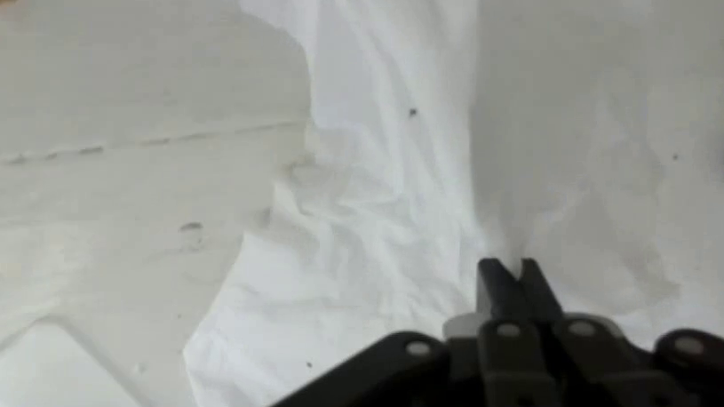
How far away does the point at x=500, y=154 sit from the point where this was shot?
17.2cm

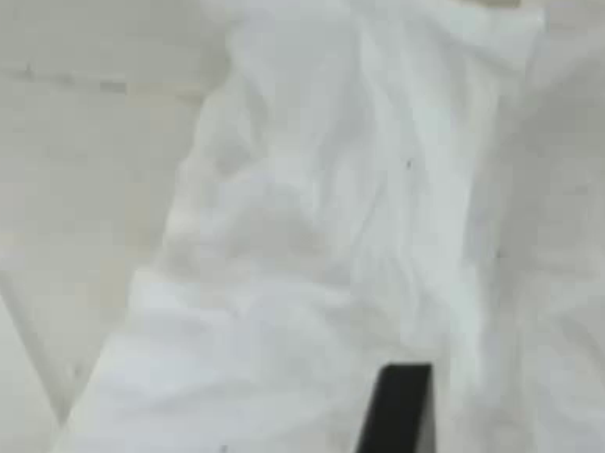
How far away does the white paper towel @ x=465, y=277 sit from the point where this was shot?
30.6cm

